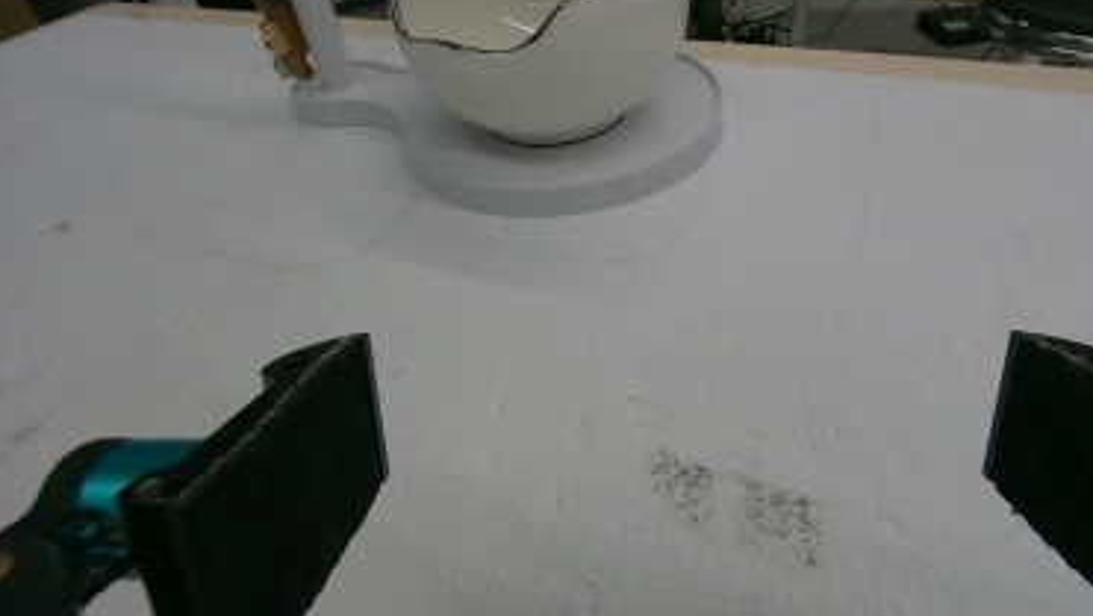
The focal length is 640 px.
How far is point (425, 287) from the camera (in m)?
0.26
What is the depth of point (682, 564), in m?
0.17
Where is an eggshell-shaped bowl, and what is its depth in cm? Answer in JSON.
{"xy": [540, 57], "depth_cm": 24.9}
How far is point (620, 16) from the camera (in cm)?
25.0
